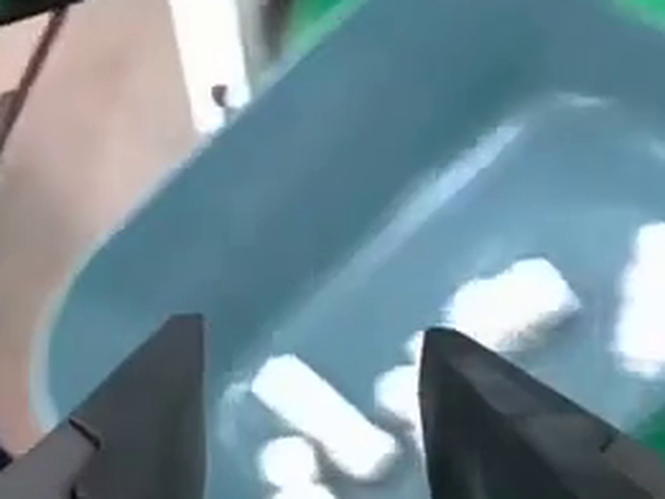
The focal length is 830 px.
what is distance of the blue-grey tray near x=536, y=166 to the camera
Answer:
I'd estimate 21.2 centimetres.
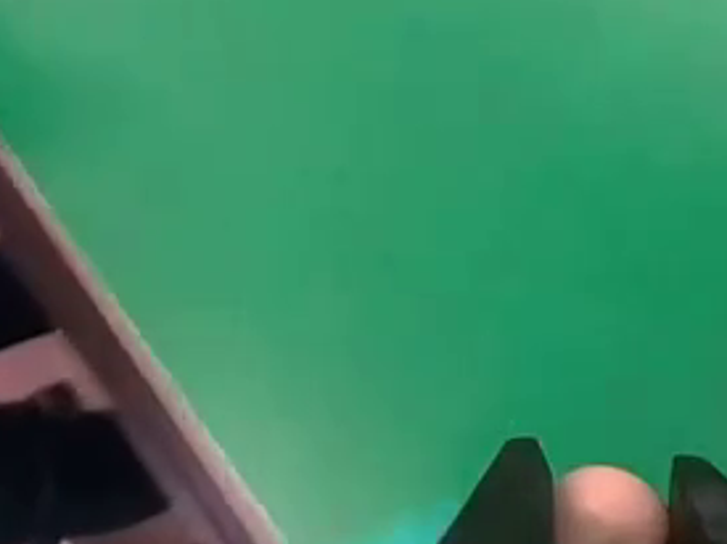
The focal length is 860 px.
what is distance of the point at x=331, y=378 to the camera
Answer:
I'd estimate 27.8 centimetres.
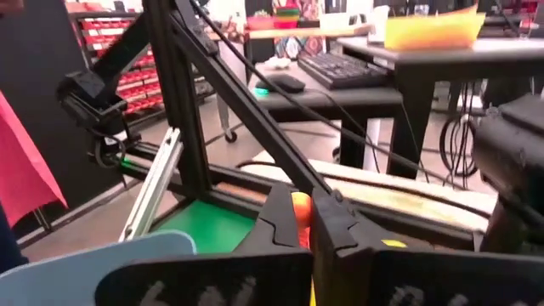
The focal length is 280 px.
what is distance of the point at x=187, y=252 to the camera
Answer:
I'd estimate 22.6 centimetres.
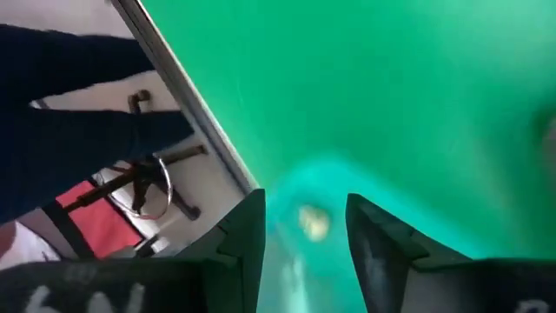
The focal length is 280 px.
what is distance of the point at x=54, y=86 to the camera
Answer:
I'd estimate 63.6 centimetres.
